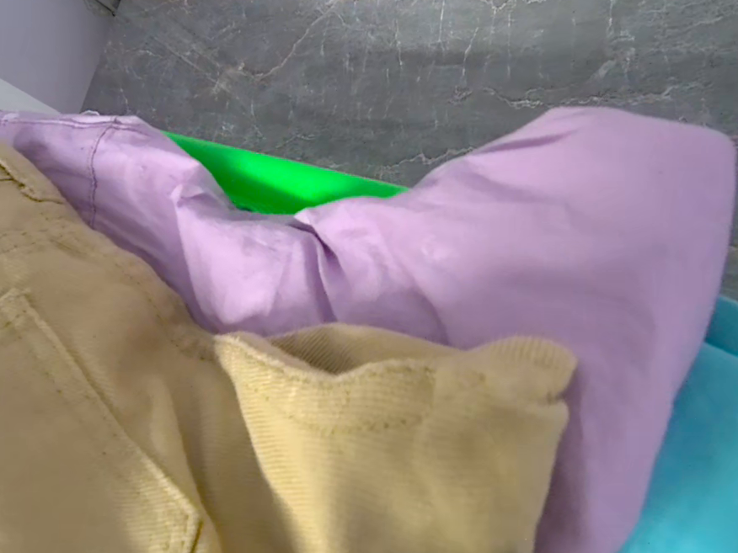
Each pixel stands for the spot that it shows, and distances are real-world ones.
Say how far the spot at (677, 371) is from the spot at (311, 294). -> 102 millimetres
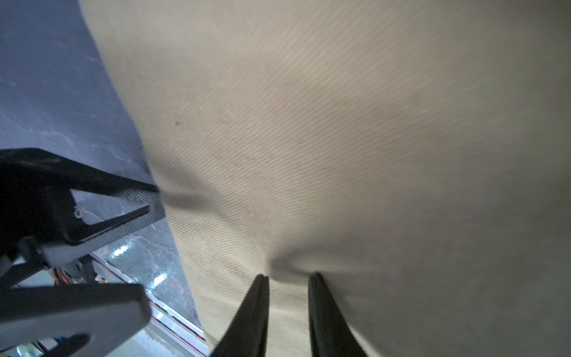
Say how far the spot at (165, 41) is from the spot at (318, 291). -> 108 millimetres
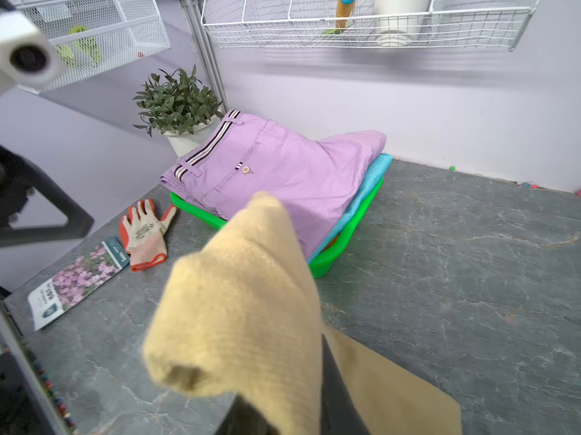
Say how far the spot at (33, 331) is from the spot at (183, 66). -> 674 millimetres
